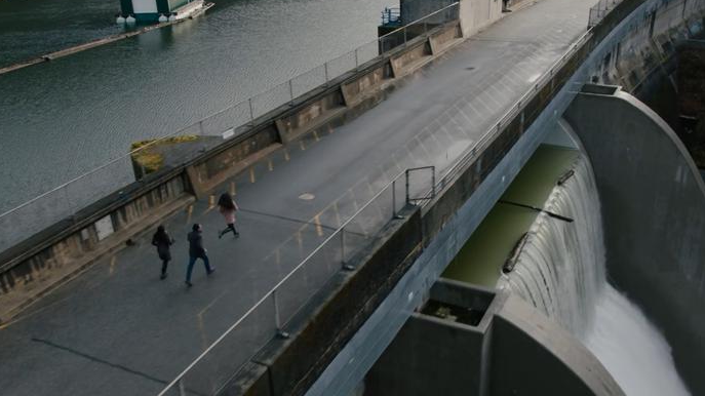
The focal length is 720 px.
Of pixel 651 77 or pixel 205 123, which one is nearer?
pixel 205 123

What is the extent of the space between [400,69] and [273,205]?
10.5 meters

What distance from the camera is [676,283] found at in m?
21.6

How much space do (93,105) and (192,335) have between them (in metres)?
31.1

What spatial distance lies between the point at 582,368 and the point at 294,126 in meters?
8.05

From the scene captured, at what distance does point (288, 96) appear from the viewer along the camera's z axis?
1742 cm

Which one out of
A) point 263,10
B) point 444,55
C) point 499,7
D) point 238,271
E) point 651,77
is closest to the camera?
point 238,271

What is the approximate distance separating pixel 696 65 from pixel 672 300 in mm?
25643

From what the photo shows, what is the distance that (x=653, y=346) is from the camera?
68.8ft

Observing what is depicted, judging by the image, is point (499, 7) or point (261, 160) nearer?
point (261, 160)

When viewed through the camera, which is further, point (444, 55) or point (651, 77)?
point (651, 77)

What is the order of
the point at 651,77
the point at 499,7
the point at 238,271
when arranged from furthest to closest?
the point at 651,77, the point at 499,7, the point at 238,271

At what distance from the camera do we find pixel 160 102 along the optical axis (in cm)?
3743

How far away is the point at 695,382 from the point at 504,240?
791 cm

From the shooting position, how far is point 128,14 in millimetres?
59037

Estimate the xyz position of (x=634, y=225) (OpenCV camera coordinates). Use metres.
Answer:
(8.79, 0.85, 22.29)

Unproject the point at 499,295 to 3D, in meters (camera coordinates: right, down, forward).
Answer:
(2.61, 1.75, 12.74)

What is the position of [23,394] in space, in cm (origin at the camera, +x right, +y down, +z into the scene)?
(-367, 219, 801)

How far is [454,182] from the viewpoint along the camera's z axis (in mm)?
12823

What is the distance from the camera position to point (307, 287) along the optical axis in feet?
30.6

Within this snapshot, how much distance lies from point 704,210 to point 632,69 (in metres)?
17.7

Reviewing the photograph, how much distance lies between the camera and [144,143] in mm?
14340

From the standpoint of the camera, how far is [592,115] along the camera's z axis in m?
22.6
